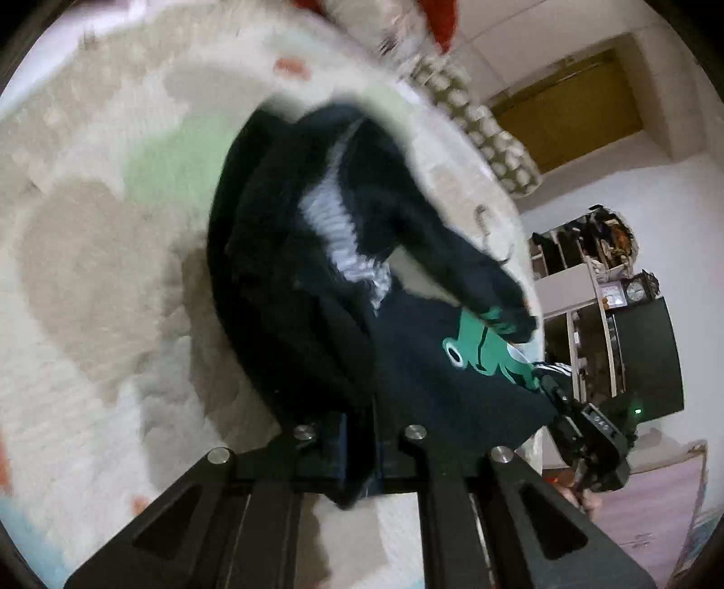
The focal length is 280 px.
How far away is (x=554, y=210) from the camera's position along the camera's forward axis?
2150 millimetres

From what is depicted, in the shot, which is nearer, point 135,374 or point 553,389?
point 135,374

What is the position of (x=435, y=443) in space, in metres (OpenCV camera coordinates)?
(0.023, 0.041, 0.073)

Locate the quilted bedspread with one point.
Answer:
(100, 254)

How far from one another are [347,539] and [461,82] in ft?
2.278

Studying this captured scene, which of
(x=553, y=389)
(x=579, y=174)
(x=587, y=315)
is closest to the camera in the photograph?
(x=553, y=389)

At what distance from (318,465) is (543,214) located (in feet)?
9.908

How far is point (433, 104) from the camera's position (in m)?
0.454

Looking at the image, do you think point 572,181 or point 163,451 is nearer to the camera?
point 163,451

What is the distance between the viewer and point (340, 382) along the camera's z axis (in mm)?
112

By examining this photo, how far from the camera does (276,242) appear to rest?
0.110 meters

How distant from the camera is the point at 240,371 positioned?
12.7 centimetres

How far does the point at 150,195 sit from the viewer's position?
112 millimetres

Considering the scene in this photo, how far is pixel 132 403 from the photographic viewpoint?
86 mm

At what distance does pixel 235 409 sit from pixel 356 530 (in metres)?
0.109

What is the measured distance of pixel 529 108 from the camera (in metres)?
1.694

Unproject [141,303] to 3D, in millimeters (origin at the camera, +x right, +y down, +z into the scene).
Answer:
(-102, 0, 101)

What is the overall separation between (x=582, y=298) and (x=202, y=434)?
5.836 feet
